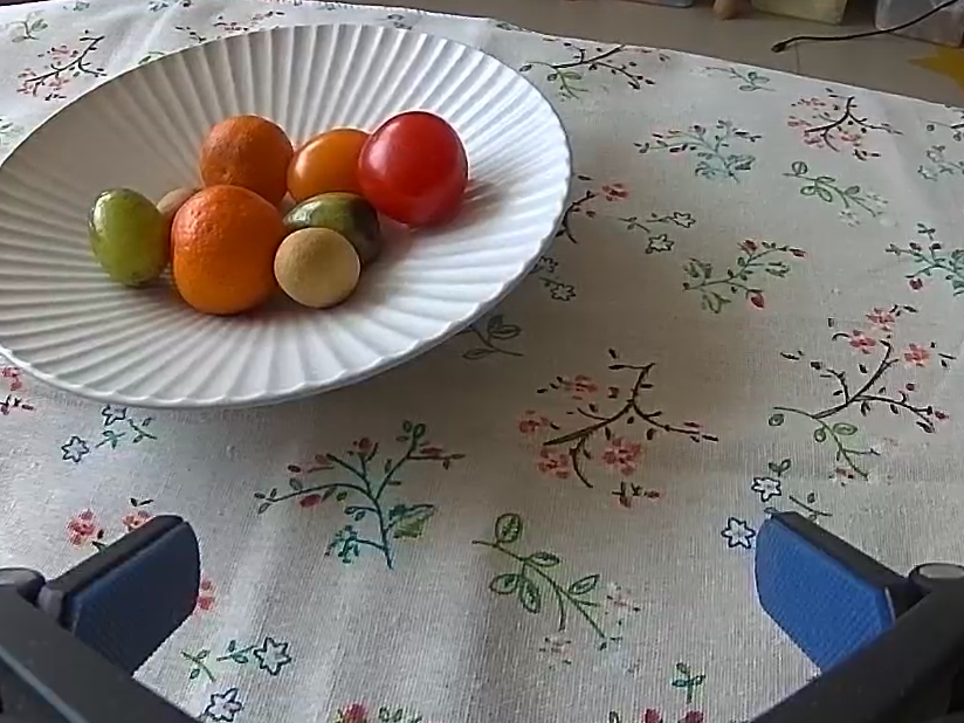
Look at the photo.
<question>As the camera sees it, on which side, left or right, is the green fruit near (129, 235) free to be touched without a sideways swipe also catching the red tomato near (414, 171)?</question>
<answer>Left</answer>
<question>Is pulling the green fruit near (129, 235) to the right in the photo a way to move it away from the red tomato near (414, 171)?</question>
<answer>No</answer>
